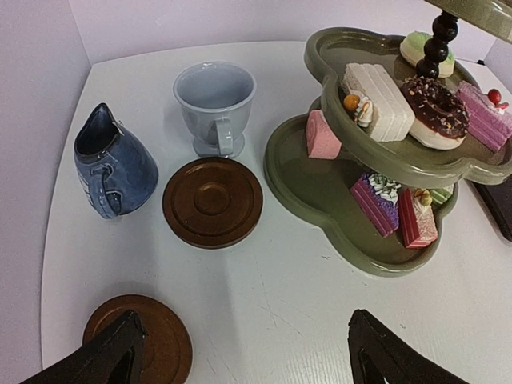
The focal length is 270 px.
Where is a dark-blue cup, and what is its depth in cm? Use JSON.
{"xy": [118, 171], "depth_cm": 24.7}
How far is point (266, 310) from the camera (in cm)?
24.3
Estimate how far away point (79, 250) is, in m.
0.26
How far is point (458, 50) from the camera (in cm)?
57.2
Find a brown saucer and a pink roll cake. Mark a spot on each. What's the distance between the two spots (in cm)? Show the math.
Brown saucer: pixel (212, 202), depth ≈ 29.4 cm
Pink roll cake: pixel (324, 146), depth ≈ 32.4 cm
Gap across the image ≈ 14.8 cm
Depth gap = 32.4 − 29.4 = 3.0 cm
Distance = √(gap across the image² + depth gap²) = √(14.8² + 3.0²) = 15.1 cm
